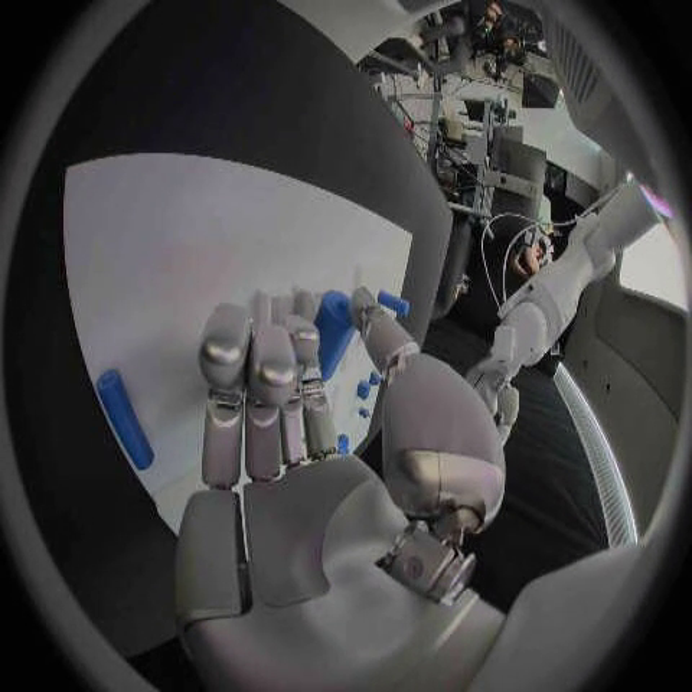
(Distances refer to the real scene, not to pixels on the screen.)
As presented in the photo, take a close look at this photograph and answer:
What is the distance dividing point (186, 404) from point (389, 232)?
260mm

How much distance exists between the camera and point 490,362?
29.4 cm

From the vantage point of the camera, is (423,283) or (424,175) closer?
(424,175)

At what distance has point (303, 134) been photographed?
105 millimetres

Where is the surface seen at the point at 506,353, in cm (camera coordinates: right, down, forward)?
(28.2, 1.3, 25.7)

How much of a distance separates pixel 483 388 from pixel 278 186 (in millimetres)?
392

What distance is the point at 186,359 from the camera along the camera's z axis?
0.094 meters

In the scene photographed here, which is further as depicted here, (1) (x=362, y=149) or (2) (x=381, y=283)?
(2) (x=381, y=283)

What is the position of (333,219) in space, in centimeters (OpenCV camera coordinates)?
(-0.6, -8.6, 15.3)

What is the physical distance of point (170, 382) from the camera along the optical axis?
8.9cm

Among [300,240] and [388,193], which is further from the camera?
[388,193]

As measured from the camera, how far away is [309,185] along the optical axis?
123mm

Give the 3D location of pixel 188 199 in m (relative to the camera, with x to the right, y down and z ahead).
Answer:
(-0.077, -0.059, 0.069)

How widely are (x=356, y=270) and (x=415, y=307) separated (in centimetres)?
31.8

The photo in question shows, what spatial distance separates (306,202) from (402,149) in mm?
181

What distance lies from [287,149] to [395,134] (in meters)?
0.164

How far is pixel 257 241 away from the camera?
0.356 ft

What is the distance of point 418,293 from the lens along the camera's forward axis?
0.452 m

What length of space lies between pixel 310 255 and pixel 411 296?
0.319 metres

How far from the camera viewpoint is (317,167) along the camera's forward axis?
126mm

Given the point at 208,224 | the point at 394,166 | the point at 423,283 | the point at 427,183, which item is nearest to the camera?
the point at 208,224

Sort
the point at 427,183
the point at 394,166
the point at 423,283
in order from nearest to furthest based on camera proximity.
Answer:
the point at 394,166 → the point at 427,183 → the point at 423,283

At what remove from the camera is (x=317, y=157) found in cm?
12.2
